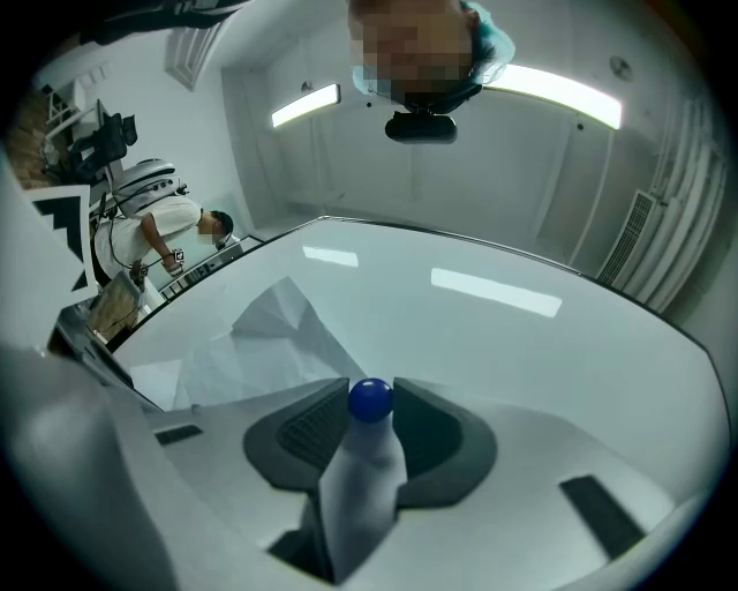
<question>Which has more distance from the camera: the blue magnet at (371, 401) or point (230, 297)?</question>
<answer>point (230, 297)</answer>
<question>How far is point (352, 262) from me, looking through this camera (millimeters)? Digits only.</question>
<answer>255</answer>
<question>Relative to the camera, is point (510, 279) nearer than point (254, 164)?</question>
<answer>Yes.</answer>
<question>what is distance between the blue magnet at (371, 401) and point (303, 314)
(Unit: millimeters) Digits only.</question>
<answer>90</answer>
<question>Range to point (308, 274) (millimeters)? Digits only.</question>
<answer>242</answer>
